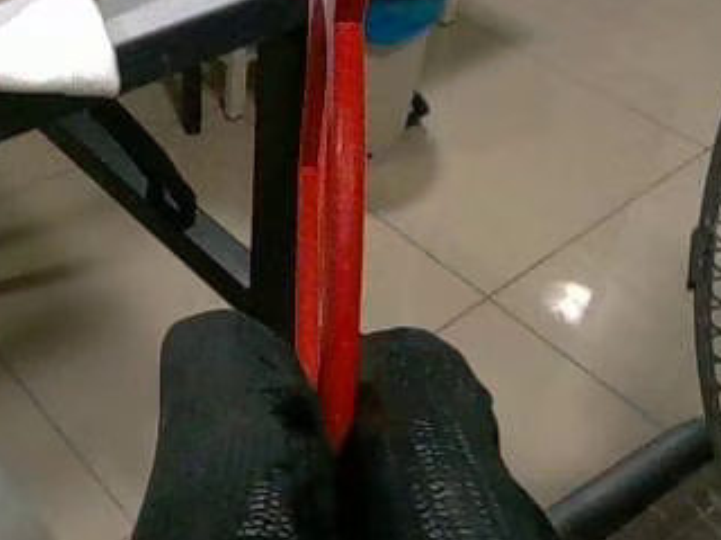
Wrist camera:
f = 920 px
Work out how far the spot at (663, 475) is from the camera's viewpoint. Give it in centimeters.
Its depth is about 50.4 cm.
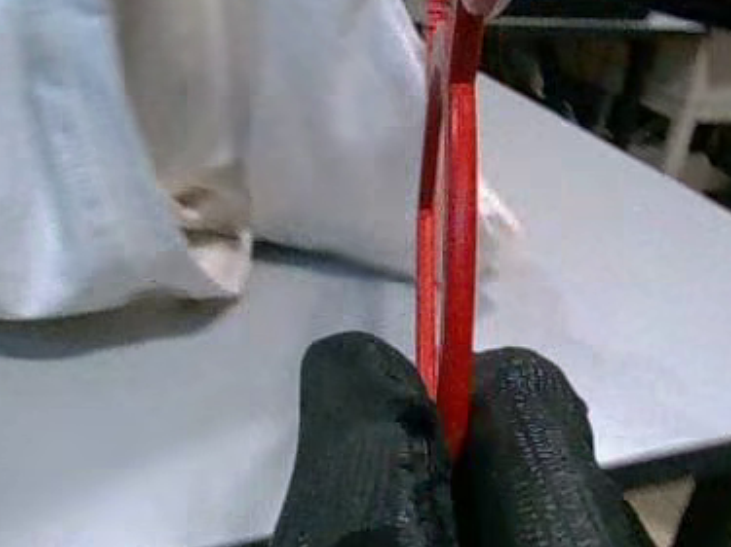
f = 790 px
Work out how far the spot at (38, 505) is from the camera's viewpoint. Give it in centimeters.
Its depth is about 20.4 cm.
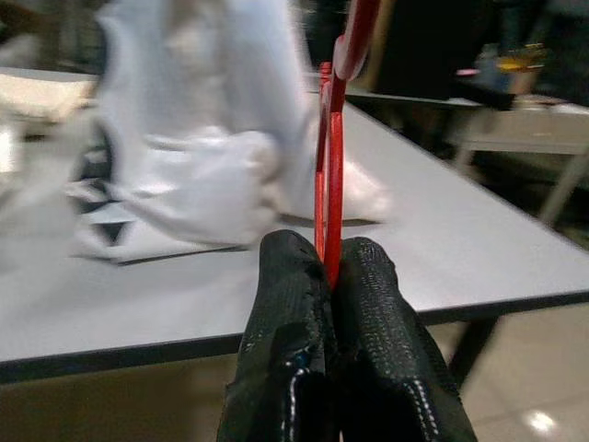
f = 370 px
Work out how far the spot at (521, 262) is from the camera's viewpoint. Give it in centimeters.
Its depth is about 30.2 cm.
